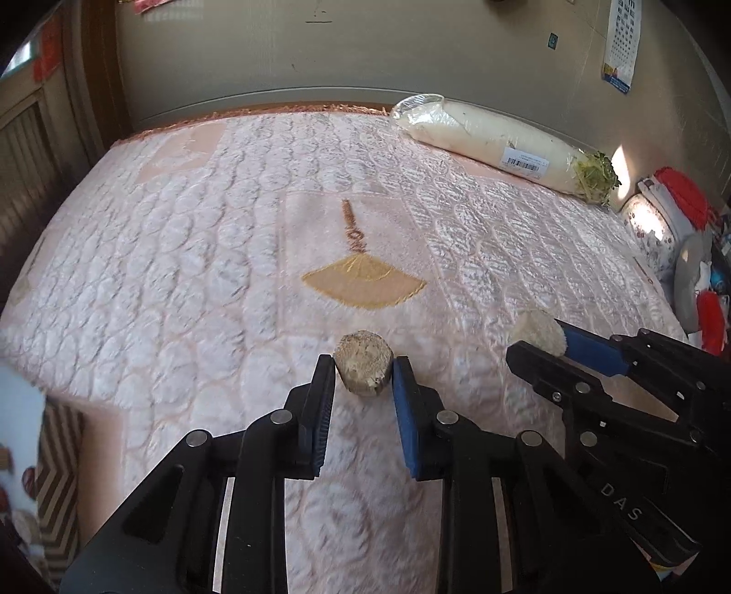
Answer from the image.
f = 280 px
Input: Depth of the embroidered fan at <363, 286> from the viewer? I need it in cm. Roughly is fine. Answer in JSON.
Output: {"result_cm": 18}
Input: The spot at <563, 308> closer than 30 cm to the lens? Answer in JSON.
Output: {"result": true}
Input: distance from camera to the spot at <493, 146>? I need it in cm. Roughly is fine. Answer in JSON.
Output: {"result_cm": 26}
